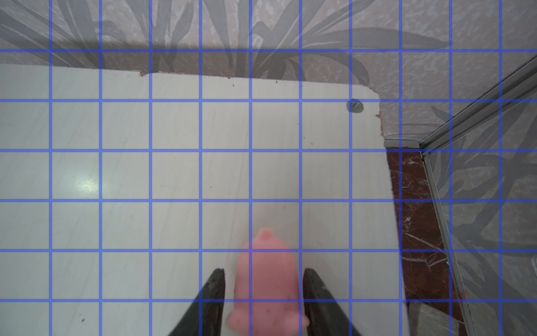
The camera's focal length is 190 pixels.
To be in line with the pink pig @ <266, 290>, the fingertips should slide 0.003m right.
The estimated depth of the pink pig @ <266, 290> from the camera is 0.080m.
